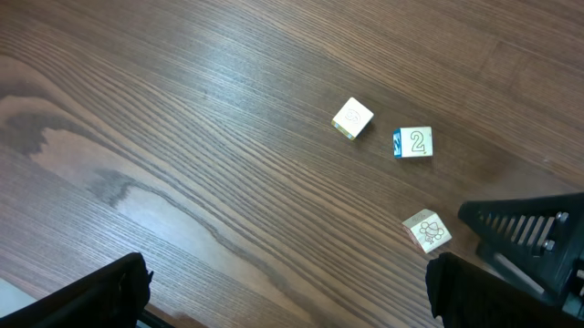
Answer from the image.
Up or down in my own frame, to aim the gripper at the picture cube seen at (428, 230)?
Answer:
Down.
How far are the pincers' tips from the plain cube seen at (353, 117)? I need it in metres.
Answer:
0.225m.
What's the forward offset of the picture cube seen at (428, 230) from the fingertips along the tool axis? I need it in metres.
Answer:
0.160m.
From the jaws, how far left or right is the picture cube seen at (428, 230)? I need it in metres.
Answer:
Right by 0.133m.
